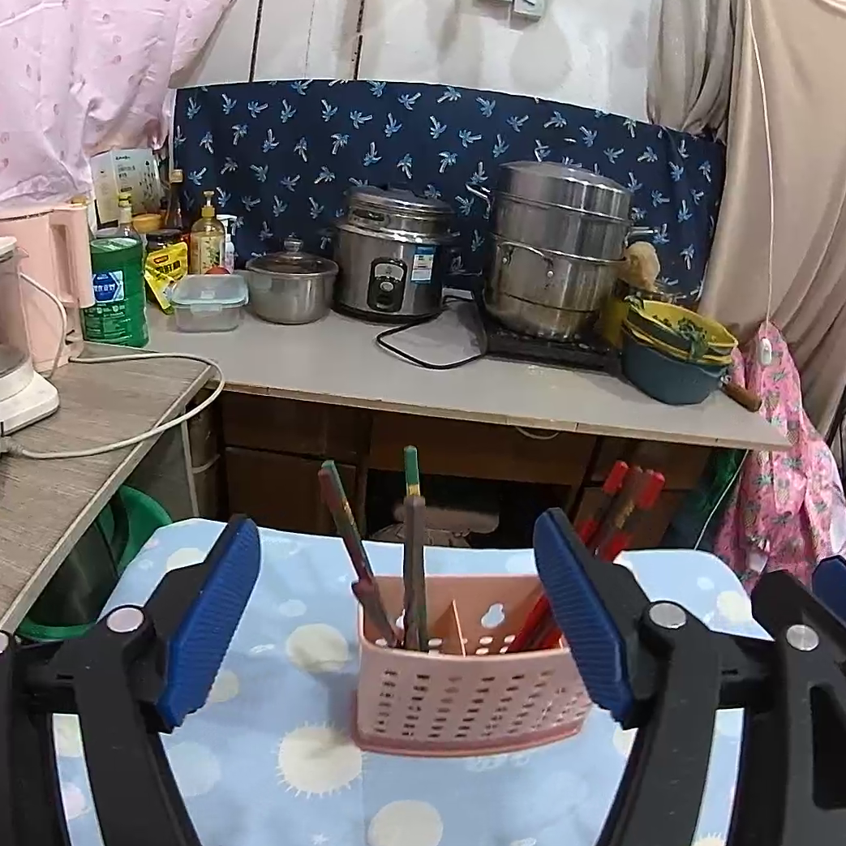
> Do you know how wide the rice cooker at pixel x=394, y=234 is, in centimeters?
23.3 centimeters
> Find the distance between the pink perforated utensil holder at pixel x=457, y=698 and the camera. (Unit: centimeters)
26.2 centimeters
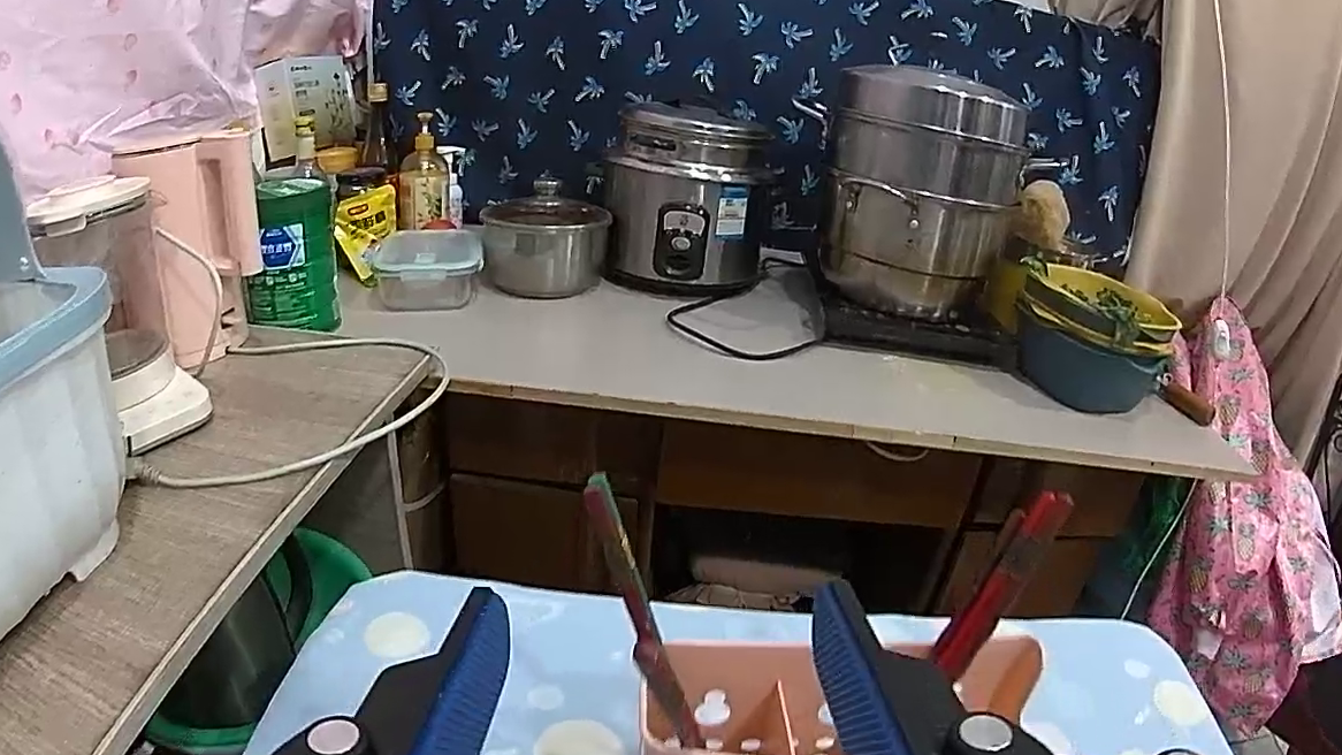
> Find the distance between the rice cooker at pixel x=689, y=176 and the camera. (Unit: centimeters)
92.8 centimeters
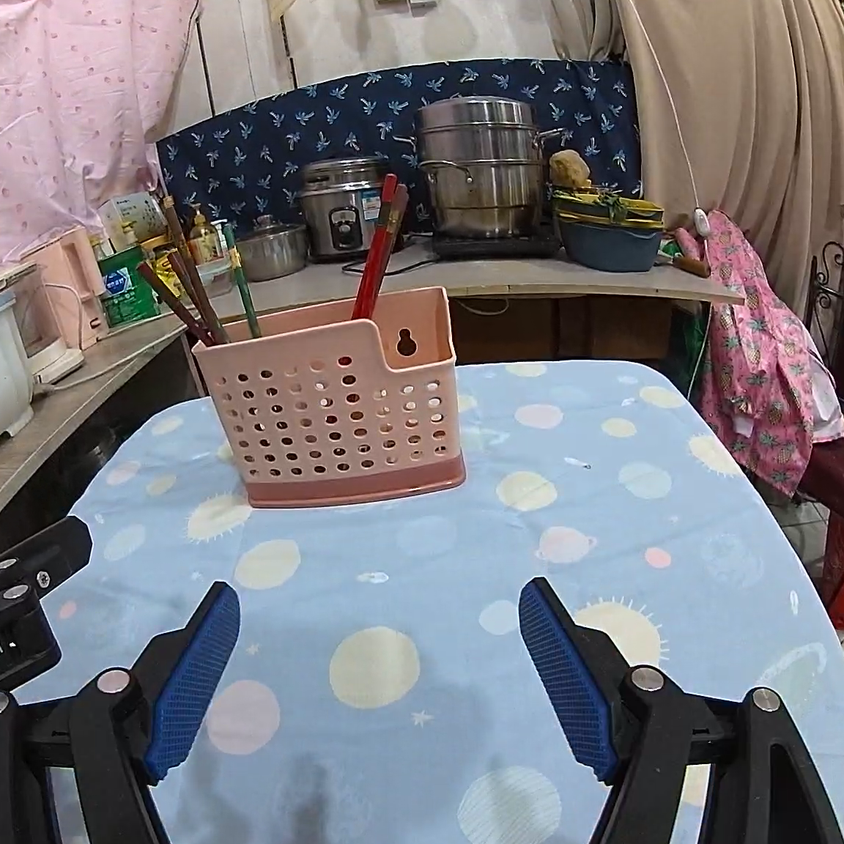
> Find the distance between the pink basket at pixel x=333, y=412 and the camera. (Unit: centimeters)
32.1 centimeters
